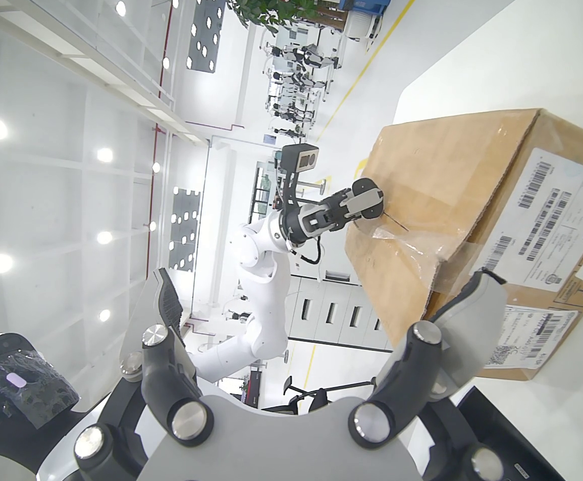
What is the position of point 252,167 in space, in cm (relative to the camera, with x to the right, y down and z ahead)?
(-91.5, -168.2, 589.1)

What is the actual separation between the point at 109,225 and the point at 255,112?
3.944 metres

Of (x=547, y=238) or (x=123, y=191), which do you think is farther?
(x=123, y=191)

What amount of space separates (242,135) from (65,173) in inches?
137.22

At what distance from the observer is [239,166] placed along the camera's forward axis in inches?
232.99

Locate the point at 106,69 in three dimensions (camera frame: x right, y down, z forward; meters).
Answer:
(-2.857, -2.629, 3.614)

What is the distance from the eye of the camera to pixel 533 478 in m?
0.253

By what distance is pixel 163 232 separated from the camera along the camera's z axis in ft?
20.191

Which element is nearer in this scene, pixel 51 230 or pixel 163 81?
pixel 51 230

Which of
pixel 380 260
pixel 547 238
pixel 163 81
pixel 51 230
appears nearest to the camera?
pixel 547 238

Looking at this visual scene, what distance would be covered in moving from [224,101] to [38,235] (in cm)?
446.8

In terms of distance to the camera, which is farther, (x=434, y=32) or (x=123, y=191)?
(x=123, y=191)

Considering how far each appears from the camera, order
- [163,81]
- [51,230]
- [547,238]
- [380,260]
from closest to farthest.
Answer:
[547,238] < [380,260] < [51,230] < [163,81]

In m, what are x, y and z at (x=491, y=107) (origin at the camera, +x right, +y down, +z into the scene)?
(0.332, -0.219, 0.392)

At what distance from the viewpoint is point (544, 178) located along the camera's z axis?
168 mm

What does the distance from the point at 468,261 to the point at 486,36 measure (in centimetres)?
48.6

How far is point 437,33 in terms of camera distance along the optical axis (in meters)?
1.703

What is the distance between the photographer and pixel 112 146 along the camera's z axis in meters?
4.583

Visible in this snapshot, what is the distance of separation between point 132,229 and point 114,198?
2.756 feet

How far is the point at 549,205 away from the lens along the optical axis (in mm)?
176

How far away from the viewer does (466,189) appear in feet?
0.664

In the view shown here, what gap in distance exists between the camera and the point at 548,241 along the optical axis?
0.189 metres

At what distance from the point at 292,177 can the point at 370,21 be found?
3669mm
